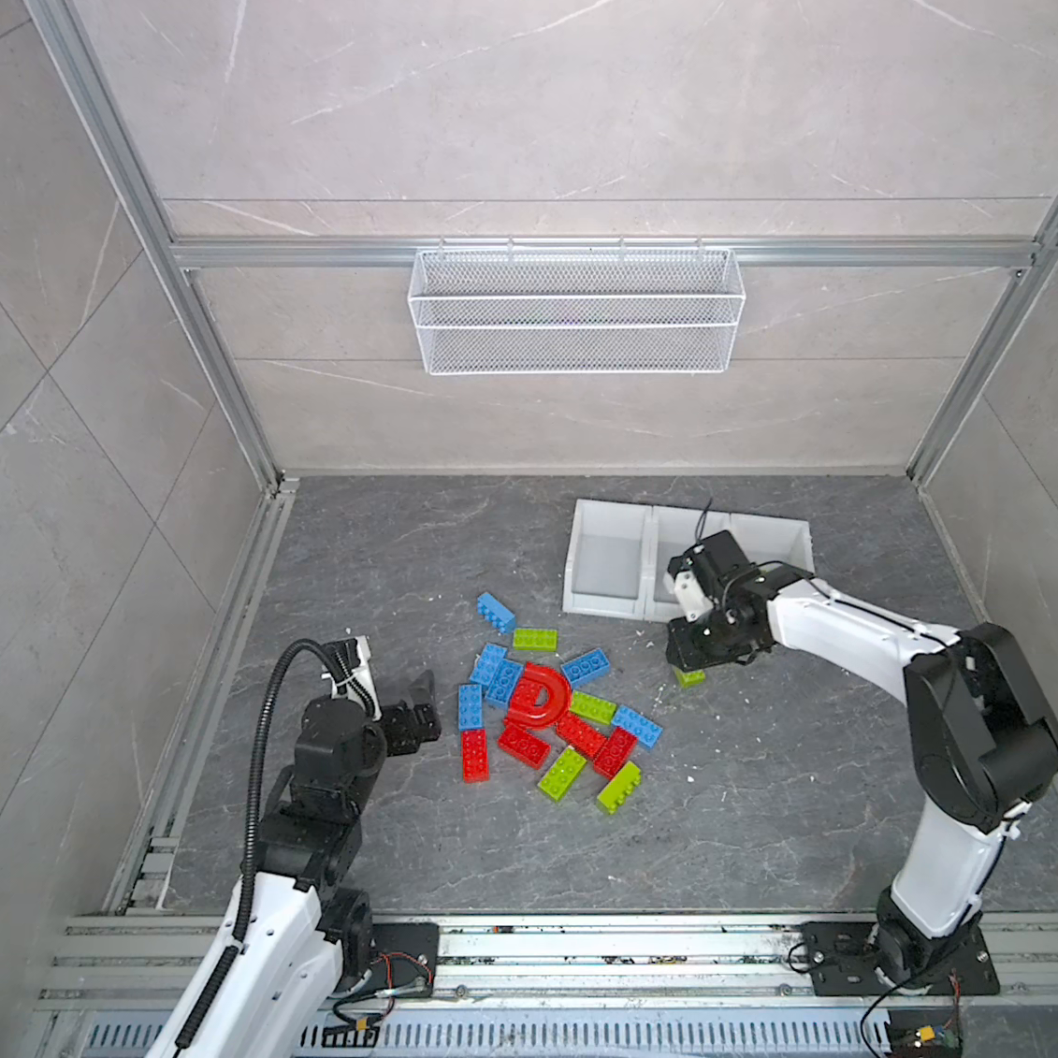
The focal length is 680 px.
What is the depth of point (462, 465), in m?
1.260
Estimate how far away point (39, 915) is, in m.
0.742
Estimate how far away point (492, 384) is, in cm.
112.4
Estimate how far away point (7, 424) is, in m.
0.689
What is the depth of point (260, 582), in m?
1.101
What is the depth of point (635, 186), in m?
0.876
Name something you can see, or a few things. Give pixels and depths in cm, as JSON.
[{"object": "green lego brick", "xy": [620, 787], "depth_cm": 84.8}, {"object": "blue lego brick", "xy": [588, 667], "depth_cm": 96.5}, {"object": "red lego brick small", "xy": [522, 744], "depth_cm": 89.5}, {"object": "red lego brick", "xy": [617, 747], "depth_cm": 89.6}, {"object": "blue lego brick", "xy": [469, 697], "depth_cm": 93.5}, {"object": "blue lego brick", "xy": [487, 605], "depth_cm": 102.3}]
